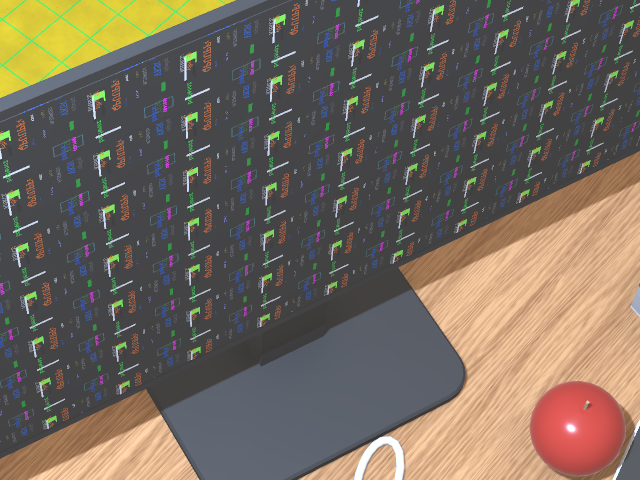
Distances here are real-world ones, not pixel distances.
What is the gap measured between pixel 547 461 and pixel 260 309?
0.786 ft

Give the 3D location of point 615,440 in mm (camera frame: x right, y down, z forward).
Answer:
(212, 144, 1301)

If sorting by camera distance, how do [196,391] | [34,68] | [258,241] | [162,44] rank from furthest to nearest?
[34,68], [196,391], [258,241], [162,44]

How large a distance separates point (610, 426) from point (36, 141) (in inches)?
20.57

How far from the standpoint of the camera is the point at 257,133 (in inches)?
42.48

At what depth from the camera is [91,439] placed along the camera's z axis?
52.61 inches

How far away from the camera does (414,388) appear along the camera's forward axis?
1.361 meters

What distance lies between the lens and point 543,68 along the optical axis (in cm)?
120.6

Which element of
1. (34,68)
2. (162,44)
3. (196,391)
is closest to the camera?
(162,44)

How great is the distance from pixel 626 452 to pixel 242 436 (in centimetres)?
28.5

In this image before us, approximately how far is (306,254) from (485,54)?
0.192m

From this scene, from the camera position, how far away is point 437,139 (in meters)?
1.206

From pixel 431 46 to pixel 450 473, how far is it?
371 mm

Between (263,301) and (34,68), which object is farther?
(34,68)

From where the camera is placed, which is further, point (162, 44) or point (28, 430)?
point (28, 430)

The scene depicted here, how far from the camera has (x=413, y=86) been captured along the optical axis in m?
1.133

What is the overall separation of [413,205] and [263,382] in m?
0.193

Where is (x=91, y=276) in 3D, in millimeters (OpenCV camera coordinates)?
(-140, 22, 1107)

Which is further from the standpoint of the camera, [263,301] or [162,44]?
[263,301]

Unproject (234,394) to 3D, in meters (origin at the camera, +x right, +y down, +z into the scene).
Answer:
(-0.064, 0.115, 1.351)

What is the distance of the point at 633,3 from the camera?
120.2 centimetres

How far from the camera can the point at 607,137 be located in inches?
52.97

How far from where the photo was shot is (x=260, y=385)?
1356mm
